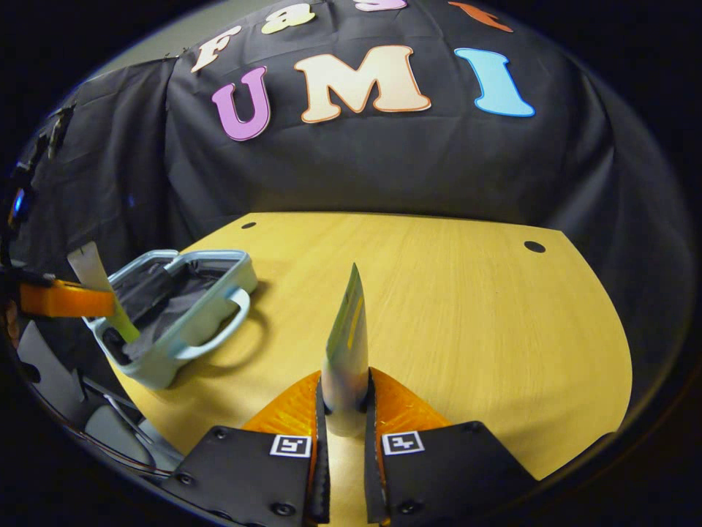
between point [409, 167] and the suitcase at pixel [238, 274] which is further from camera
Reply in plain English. When point [409, 167] and the suitcase at pixel [238, 274] are compared by camera distance, the farther is point [409, 167].
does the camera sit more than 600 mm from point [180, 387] No.
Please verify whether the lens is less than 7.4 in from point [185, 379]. No.
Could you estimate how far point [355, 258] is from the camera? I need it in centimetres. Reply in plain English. Looking through the camera, point [355, 258] is about 49.5 cm away.
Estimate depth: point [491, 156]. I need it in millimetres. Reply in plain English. The depth of point [491, 156] is 492 mm.
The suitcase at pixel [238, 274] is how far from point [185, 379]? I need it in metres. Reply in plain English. The distance separating point [185, 379] and the suitcase at pixel [238, 274] is roughly 0.223 m.
